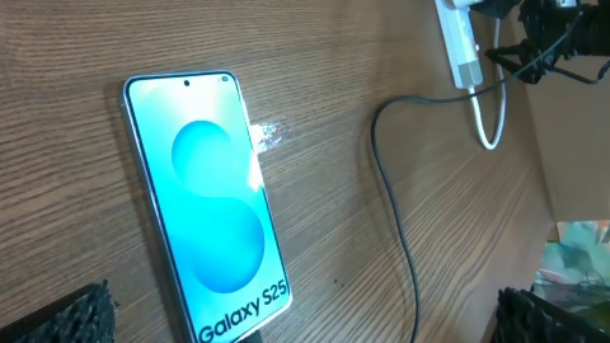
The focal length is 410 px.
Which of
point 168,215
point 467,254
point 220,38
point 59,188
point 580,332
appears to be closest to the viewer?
point 580,332

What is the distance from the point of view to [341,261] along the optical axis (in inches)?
12.22

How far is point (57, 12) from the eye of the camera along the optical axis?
0.183m

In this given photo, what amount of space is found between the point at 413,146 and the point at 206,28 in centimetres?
25.2

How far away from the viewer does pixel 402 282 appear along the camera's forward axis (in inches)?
14.68

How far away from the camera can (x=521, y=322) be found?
88 millimetres

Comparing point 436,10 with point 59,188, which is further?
point 436,10

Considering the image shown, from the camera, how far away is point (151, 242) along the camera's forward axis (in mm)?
202

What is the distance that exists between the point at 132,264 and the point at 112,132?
0.205 ft

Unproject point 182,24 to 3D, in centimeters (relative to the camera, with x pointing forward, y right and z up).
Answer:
(23.1, -6.9, 8.2)

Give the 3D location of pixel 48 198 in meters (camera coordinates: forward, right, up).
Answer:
(0.172, -0.106, -0.011)

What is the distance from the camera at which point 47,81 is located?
0.176 m

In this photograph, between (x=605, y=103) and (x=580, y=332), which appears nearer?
(x=580, y=332)

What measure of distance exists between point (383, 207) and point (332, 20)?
166 millimetres

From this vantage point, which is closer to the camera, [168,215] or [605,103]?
[168,215]

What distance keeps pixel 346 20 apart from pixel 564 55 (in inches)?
11.82

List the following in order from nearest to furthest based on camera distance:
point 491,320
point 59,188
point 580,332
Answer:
point 580,332, point 59,188, point 491,320

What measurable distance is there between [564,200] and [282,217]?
0.805 m

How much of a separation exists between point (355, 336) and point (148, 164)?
0.205 metres

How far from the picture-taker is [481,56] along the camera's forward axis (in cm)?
62.7

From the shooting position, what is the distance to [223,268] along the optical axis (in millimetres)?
222

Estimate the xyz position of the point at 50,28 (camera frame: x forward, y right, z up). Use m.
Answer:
(0.180, -0.111, 0.063)

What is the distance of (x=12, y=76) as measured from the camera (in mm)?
167
